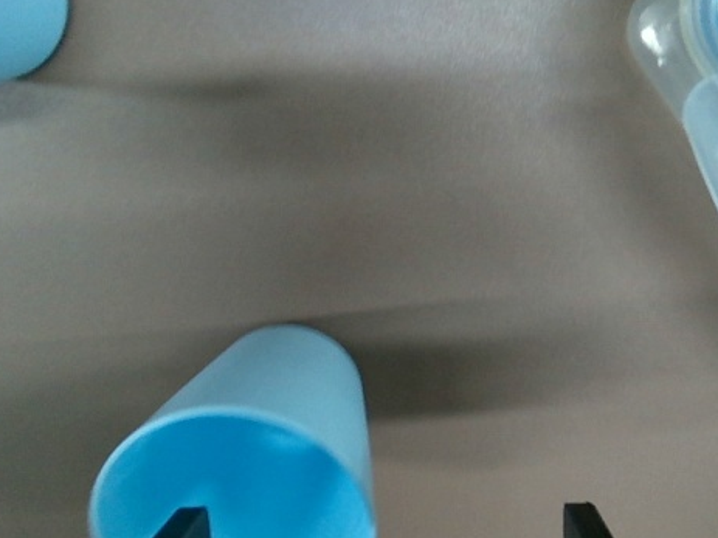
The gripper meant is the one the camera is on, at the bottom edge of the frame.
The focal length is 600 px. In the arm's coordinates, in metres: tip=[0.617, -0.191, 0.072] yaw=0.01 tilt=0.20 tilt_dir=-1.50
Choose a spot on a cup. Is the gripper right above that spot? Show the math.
Cup: at (261, 442)
Spot straight below the gripper: (397, 377)
Error right in the image ~ -0.056 m
Error up in the image ~ -0.026 m
Image right, in the arm's axes = (cos(yaw), sin(yaw)) = (cos(0.01), sin(0.01)) = (1.000, 0.010)
Image up, in the arm's axes = (-sin(yaw), cos(yaw)) = (-0.010, 1.000)
Move = error right * image right + error up * image up = -0.056 * (1.000, 0.010) + (-0.026) * (-0.010, 1.000) = (-0.056, -0.027) m
New position = tip + move = (0.617, -0.191) + (-0.056, -0.027) = (0.561, -0.218) m
Length of the move = sqrt((-0.056)**2 + (-0.027)**2) = 0.062 m
Lined up (within 0.02 m)? 0.062 >= 0.02, so no
